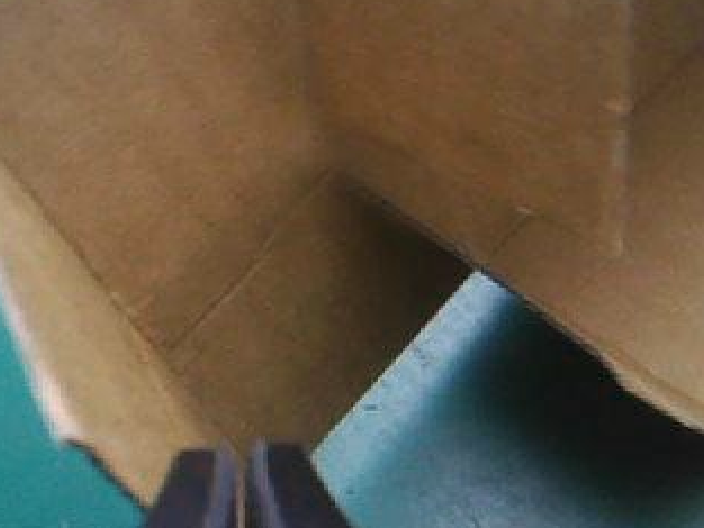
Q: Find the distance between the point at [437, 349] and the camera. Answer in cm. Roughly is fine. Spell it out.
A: thirty-eight centimetres
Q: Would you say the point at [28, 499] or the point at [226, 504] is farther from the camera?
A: the point at [28, 499]
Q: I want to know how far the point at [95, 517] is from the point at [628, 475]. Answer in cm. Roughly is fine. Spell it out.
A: seventeen centimetres
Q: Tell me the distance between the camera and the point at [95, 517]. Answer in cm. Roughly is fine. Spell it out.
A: thirty-eight centimetres
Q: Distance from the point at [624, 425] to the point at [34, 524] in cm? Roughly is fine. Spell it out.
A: twenty centimetres
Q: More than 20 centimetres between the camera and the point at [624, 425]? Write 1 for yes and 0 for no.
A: 1
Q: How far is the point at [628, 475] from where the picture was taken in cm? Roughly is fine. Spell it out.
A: thirty-four centimetres
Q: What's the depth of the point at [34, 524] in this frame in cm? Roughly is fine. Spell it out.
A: thirty-eight centimetres
